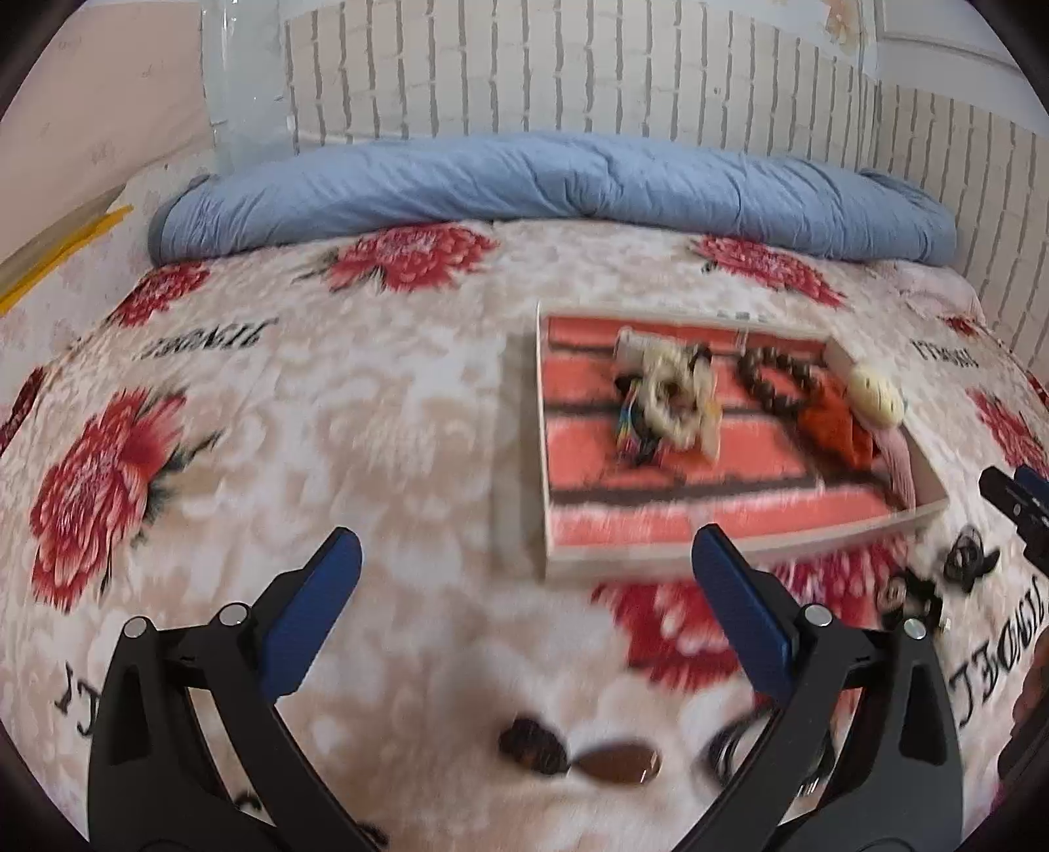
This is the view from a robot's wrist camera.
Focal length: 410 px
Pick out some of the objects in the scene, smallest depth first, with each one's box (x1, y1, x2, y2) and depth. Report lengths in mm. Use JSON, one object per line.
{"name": "red brick-patterned box", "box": [537, 305, 948, 580], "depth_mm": 232}
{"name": "orange fabric scrunchie", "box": [797, 383, 874, 471], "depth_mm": 236}
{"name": "cream scrunchie", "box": [639, 347, 721, 459], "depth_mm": 238}
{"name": "brown beaded bracelet", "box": [738, 347, 820, 419], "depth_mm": 321}

